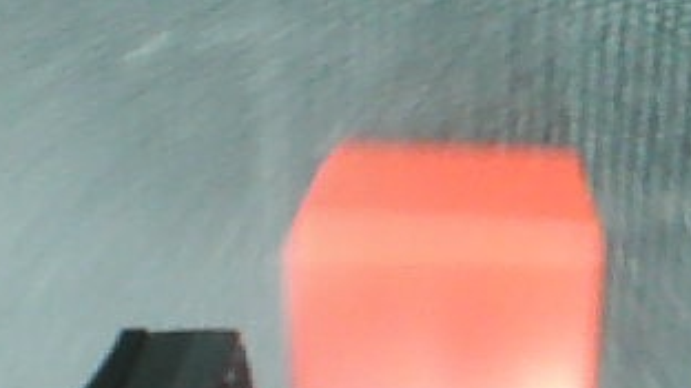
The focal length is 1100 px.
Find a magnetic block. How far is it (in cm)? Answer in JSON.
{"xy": [444, 335], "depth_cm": 12.8}
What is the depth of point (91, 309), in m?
0.167
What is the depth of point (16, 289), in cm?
16.6
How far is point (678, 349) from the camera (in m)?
0.166
